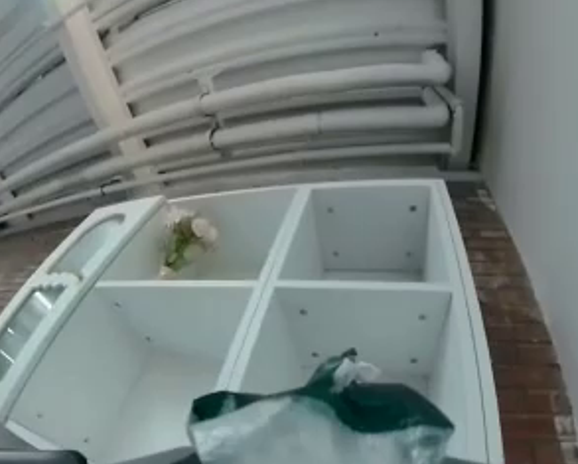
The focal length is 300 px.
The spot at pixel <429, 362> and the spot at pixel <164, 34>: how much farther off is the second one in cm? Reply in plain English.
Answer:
110.2 centimetres, approximately.
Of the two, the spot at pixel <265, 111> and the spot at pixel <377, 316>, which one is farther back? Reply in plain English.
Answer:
The spot at pixel <265, 111>, I'd say.
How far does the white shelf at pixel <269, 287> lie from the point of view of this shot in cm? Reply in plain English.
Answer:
About 45.2 centimetres from the camera.
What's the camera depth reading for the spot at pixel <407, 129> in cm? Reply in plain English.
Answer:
I'd estimate 120.3 centimetres.
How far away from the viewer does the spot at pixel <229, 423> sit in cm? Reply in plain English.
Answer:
Its depth is about 6.4 centimetres.
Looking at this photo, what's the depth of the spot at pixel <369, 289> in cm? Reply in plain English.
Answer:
It's 40.7 centimetres away.
